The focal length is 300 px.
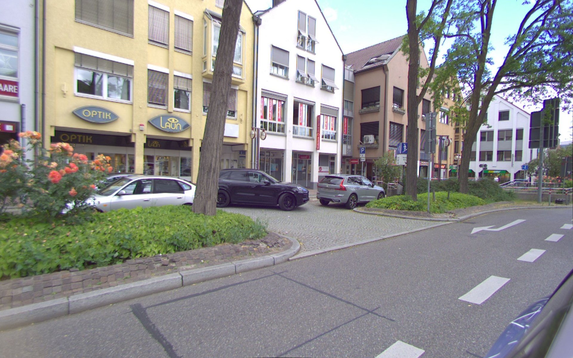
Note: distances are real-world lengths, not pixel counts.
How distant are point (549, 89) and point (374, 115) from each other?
41.9ft

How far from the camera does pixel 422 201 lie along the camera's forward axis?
1238 centimetres

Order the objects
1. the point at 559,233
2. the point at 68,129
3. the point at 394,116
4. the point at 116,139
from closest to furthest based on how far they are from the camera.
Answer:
the point at 559,233
the point at 68,129
the point at 116,139
the point at 394,116

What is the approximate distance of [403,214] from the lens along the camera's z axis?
37.3 feet

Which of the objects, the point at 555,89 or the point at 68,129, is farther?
the point at 555,89

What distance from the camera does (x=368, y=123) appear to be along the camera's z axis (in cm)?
2932

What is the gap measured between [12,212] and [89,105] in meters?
11.3

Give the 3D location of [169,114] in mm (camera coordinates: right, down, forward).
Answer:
(-6410, -3364, 16819)

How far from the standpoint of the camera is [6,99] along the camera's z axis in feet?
40.8

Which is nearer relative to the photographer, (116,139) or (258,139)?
(116,139)

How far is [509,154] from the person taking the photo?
4914cm

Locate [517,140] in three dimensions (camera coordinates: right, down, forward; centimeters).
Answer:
(3831, -558, 4823)

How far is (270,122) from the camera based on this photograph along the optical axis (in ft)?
75.6

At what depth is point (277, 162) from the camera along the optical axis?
26.0 m

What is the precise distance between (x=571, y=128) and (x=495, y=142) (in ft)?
75.7

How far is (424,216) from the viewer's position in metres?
10.9

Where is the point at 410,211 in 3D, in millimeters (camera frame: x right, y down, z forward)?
(4977, 1343, 11503)

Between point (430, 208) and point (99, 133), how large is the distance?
56.6 ft

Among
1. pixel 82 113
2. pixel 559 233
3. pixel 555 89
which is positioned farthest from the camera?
pixel 555 89

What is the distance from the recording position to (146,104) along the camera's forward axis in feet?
52.7

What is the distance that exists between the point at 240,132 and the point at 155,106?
5710 mm

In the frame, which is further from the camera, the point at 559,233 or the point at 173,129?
the point at 173,129

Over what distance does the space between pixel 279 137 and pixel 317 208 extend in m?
9.69
